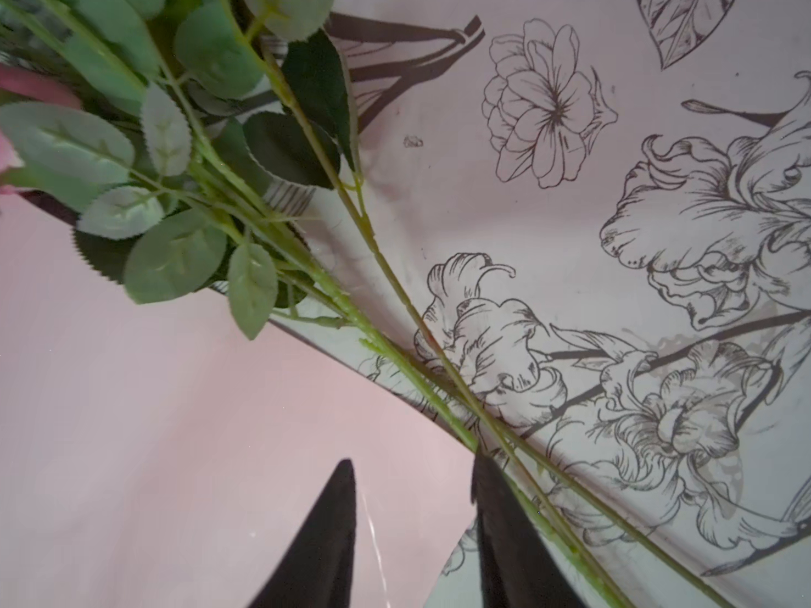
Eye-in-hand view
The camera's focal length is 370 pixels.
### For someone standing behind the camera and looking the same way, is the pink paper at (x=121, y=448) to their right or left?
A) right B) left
B

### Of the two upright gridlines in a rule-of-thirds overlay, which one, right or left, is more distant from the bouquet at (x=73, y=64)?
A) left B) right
B

